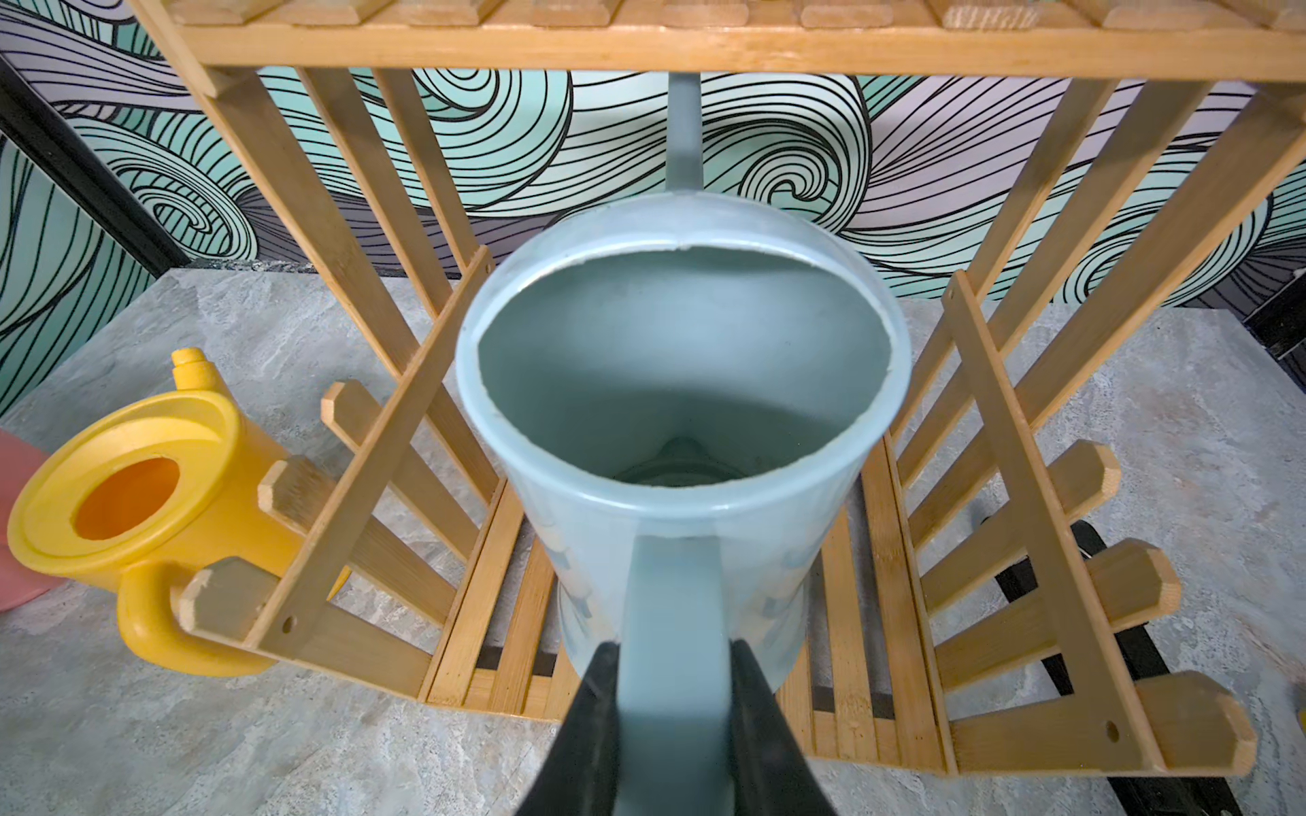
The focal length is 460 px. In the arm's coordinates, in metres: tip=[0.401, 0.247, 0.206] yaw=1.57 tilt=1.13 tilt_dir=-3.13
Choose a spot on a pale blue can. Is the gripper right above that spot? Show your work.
Pale blue can: pixel (679, 508)
Where the gripper would land: (667, 664)
Gap right in the image ≈ 0.003 m
Gap up in the image ≈ 0.023 m
Image right, in the arm's axes = (cos(yaw), sin(yaw)) = (cos(1.57), sin(1.57)) = (0.001, 1.000)
Image up, in the arm's axes = (-sin(yaw), cos(yaw)) = (-1.000, 0.001)
Move = gap right × image right + gap up × image up = 0.003 × (0.001, 1.000) + 0.023 × (-1.000, 0.001) = (-0.023, 0.003) m
Goal = tip + move = (0.401, 0.247) + (-0.023, 0.003) = (0.378, 0.250) m
Distance to move = √((-0.023)² + 0.003²) = 0.023 m
Lined up (within 0.02 m)? 0.023 ≥ 0.02, so no
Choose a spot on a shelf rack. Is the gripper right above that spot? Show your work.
Shelf rack: pixel (458, 656)
Where the gripper would land: (667, 664)
Gap right in the image ≈ -0.126 m
Gap up in the image ≈ 0.035 m
Image right, in the arm's axes = (cos(yaw), sin(yaw)) = (cos(1.57), sin(1.57)) = (0.001, 1.000)
Image up, in the arm's axes = (-sin(yaw), cos(yaw)) = (-1.000, 0.001)
Move = gap right × image right + gap up × image up = -0.126 × (0.001, 1.000) + 0.035 × (-1.000, 0.001) = (-0.035, -0.126) m
Goal = tip + move = (0.401, 0.247) + (-0.035, -0.126) = (0.366, 0.121) m
Distance to move = √((-0.035)² + (-0.126)²) = 0.131 m
Lined up (within 0.02 m)? 0.131 ≥ 0.02, so no
